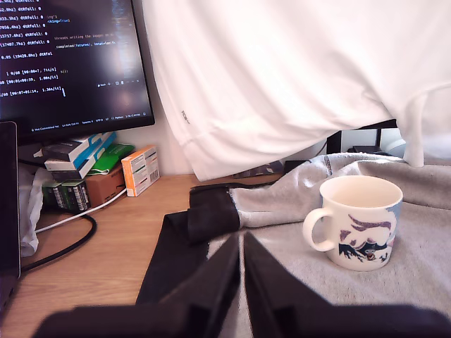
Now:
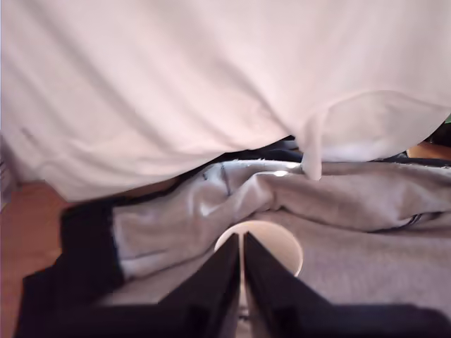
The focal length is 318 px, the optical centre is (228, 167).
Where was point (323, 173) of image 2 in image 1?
[425, 163]
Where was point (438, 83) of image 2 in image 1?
out of view
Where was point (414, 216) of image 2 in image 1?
out of view
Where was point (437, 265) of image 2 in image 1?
out of view
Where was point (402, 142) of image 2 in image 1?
out of view
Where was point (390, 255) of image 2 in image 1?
out of view
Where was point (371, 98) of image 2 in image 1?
out of view
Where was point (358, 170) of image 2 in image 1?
out of view
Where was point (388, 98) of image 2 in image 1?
out of view
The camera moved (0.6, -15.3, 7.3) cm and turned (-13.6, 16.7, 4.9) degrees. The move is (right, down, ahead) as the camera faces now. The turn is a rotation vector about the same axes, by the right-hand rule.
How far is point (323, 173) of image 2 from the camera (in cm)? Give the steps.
Match in image 1: (425, 163)
Lens distortion: small
Corrected for the turn = (425, 163) rotated by (13.6, -16.7, -4.9) degrees = (314, 79)
Shift in y = 79 - 173 = -94 px
Pixels from centre = 79 - 167 = -88 px
Depth = (focal length × move down - pixels from centre × move ahead) / shift = (318 × (-15.3) - (-88) × 7.3) / (-94) = (-4865.4 - (-642.4)) / (-94) = -4223 / (-94) = 44.9 cm
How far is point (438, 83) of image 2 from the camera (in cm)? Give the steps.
Match in image 1: out of view, so can't triangulate
Depth ≈ 36.2 cm
